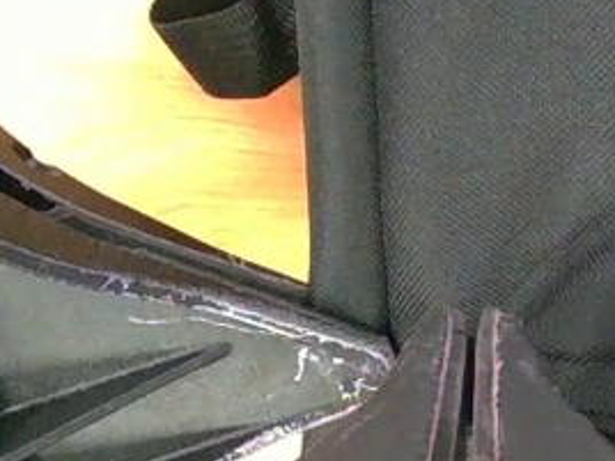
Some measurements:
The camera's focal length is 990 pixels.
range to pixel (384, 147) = 18.0 centimetres.
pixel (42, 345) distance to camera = 19.0 centimetres.
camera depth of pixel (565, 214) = 16.0 centimetres.
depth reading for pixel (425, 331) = 13.6 centimetres.
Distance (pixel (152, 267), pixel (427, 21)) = 6.8 centimetres.
